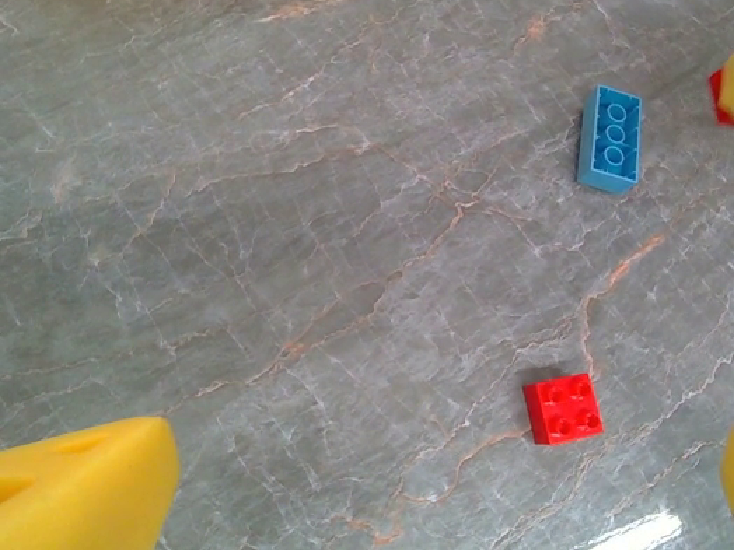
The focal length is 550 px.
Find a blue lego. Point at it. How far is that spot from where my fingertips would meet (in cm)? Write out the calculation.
Where the fingertips would meet: at (448, 444), depth ≈ 9.4 cm
Blue lego: at (611, 119), depth ≈ 34.9 cm
Forward = object depth - fingertip depth = 34.9 - 9.4 = 25.5 cm
Right of the fingertips ≈ 10.7 cm
Down from the fingertips ≈ -11.2 cm
Distance = √(forward² + right² + down²) = √(25.5² + 10.7² + (-11.2)²) = 29.8 cm
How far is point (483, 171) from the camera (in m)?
0.340
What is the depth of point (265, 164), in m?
0.308
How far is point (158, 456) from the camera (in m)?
0.089
